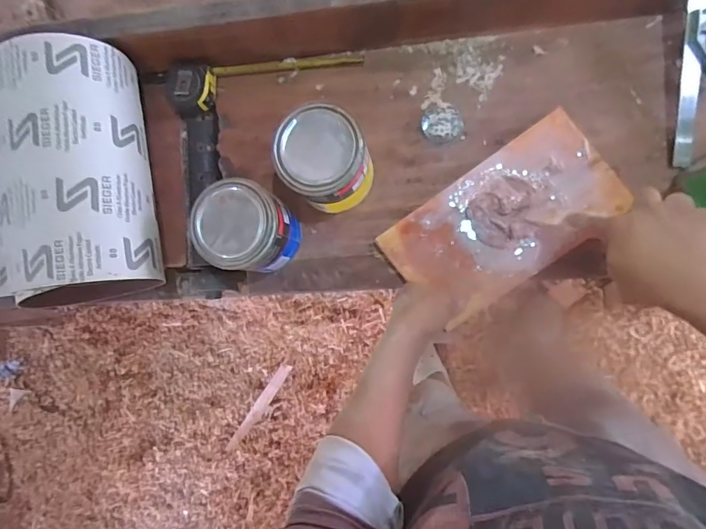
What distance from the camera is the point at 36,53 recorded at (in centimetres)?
53.0

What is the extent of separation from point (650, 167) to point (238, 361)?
3.531 ft

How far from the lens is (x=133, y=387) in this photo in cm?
134.5

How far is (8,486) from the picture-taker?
133.4 cm

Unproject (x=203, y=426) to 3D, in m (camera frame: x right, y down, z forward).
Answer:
(-0.444, 0.480, 1.307)

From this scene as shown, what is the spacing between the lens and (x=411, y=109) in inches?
23.99

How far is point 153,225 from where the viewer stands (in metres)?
0.59

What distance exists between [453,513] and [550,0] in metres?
0.55

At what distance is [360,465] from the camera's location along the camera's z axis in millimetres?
369

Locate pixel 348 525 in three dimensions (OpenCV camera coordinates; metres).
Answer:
(-0.004, 0.195, 0.336)

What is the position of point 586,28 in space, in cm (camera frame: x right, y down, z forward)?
(29.6, -30.1, 58.7)

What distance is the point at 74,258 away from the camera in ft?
1.70

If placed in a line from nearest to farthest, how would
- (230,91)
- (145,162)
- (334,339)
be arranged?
(145,162)
(230,91)
(334,339)

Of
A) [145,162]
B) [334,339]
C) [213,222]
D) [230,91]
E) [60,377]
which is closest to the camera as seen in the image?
[213,222]

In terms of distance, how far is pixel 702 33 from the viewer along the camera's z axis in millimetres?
543

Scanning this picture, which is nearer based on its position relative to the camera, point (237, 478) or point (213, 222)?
point (213, 222)

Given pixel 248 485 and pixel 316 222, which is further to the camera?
pixel 248 485

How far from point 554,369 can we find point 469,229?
73.2 centimetres

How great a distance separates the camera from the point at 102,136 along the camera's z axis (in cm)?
54.1

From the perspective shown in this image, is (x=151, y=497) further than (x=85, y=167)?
Yes

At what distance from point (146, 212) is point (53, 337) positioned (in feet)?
3.65

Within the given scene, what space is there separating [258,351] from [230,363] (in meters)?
0.11

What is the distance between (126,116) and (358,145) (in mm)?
319
